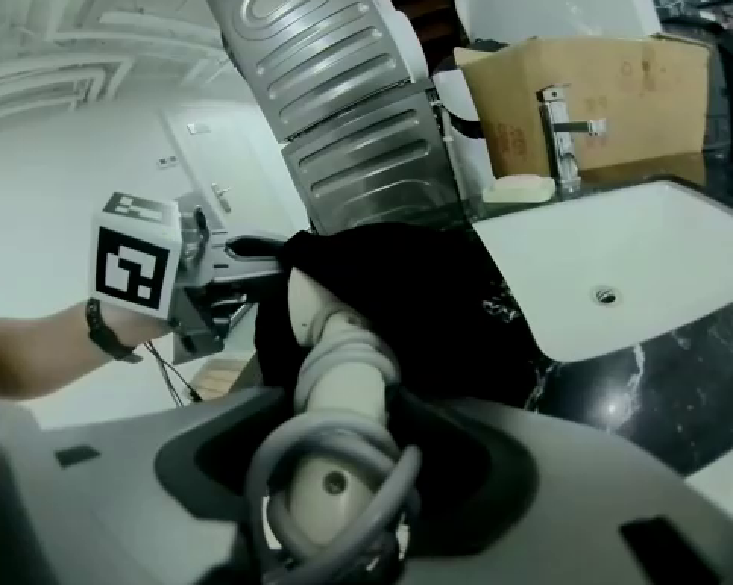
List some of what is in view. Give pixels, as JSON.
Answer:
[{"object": "hair dryer", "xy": [337, 350]}, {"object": "soft black bag", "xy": [416, 290]}]

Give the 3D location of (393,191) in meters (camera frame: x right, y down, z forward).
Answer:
(0.093, -0.326, 0.702)

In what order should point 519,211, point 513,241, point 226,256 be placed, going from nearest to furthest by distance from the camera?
1. point 226,256
2. point 513,241
3. point 519,211

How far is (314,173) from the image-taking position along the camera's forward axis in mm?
697

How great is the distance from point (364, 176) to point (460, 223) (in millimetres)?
442

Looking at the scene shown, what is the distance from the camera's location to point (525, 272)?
0.740 ft

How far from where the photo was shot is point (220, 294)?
0.173 m

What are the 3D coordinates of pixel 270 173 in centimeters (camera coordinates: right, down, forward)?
(-128.3, -162.5, 270.6)

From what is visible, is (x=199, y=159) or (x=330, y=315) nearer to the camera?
(x=330, y=315)

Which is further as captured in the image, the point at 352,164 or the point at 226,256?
the point at 352,164

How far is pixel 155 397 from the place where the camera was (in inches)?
49.99

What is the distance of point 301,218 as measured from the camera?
3239 mm

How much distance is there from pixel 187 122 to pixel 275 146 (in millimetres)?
1447

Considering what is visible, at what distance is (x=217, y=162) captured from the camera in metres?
1.913

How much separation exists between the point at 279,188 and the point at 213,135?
1.134 metres

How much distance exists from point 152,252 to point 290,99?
28.78 inches

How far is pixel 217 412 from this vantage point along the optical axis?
6.8 centimetres

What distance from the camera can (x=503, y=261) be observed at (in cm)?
25.2
